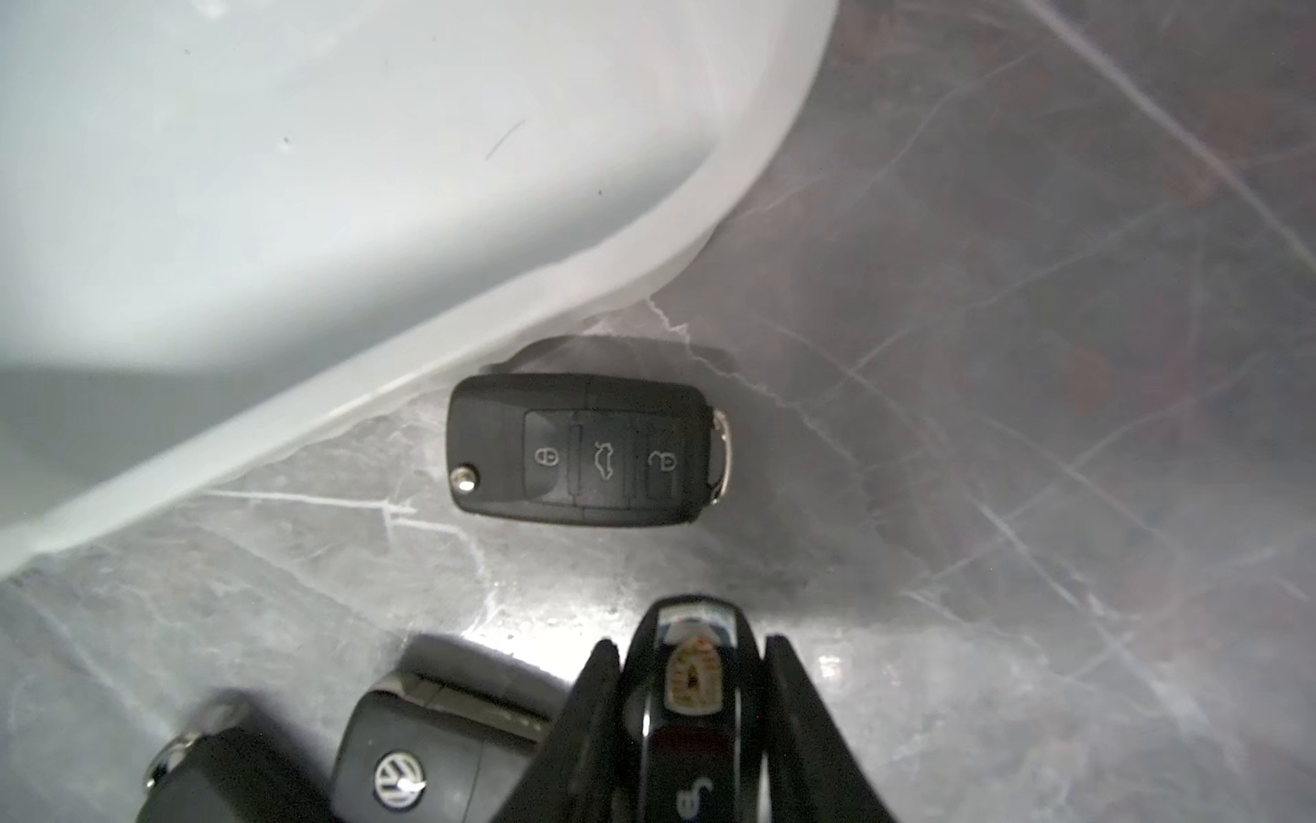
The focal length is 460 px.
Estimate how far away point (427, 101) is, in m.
0.117
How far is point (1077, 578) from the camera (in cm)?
11.8
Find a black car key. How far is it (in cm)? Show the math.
Position in the image: (587, 450)
Edge pixels: (448, 443), (730, 455)
Span in the image = sqrt((730 - 448)^2 + (455 - 443)^2) = 282 px
Actual span ≈ 7.0 cm
Depth = focal length * actual span / span in the image = 460 * 7.0 / 282 = 11.4 cm
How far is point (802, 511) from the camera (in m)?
0.121
